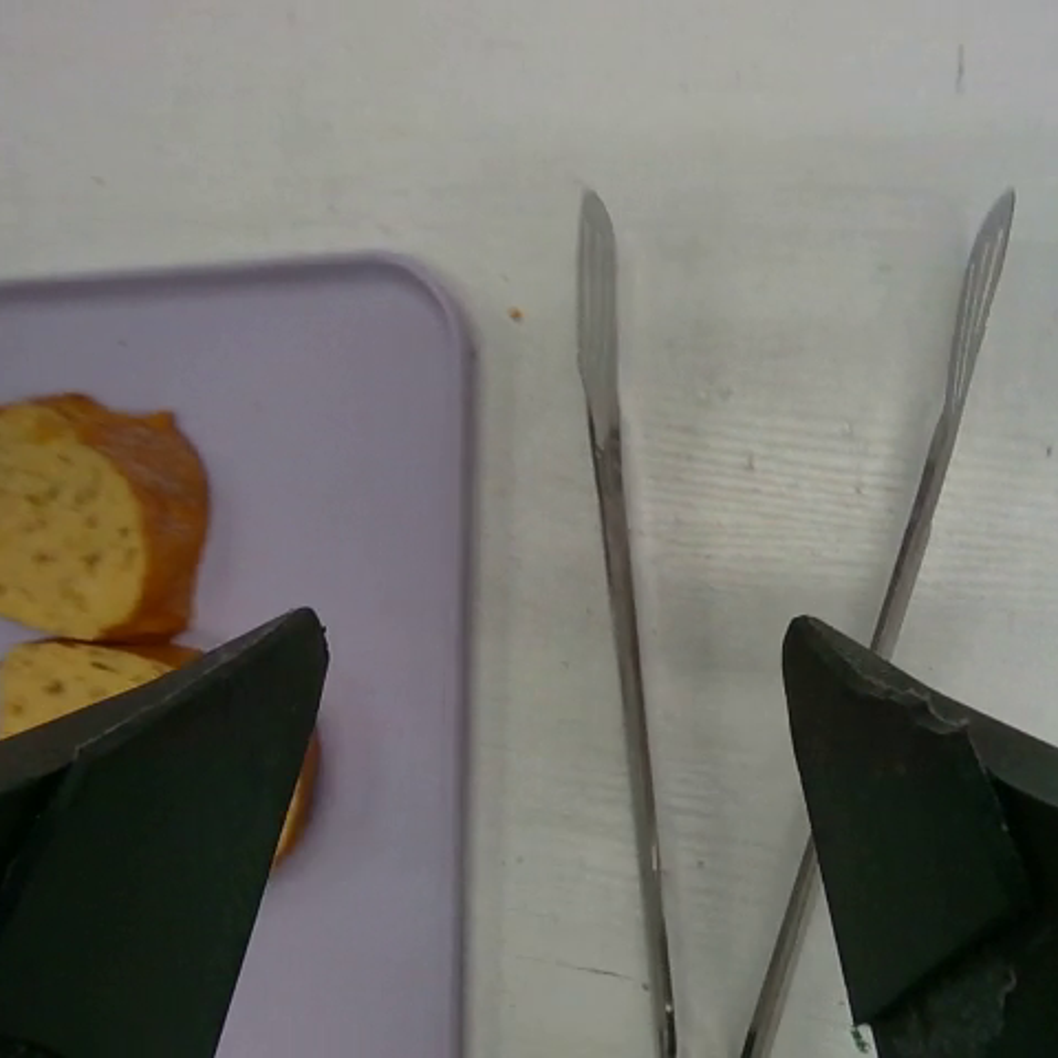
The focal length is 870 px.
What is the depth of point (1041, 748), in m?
0.091
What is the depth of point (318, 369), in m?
0.286
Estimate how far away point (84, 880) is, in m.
0.081
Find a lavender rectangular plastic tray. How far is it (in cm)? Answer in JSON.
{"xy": [318, 380], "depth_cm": 28.6}
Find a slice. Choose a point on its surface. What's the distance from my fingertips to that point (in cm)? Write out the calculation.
Where the fingertips would meet: at (550, 638), depth ≈ 14.9 cm
Slice: at (54, 512), depth ≈ 27.9 cm
Ahead = object depth - fingertip depth = 27.9 - 14.9 = 13.0 cm
Right of the fingertips ≈ -16.8 cm
Down from the fingertips ≈ -2.6 cm
Distance = √(ahead² + right² + down²) = √(13.0² + (-16.8)² + (-2.6)²) = 21.4 cm
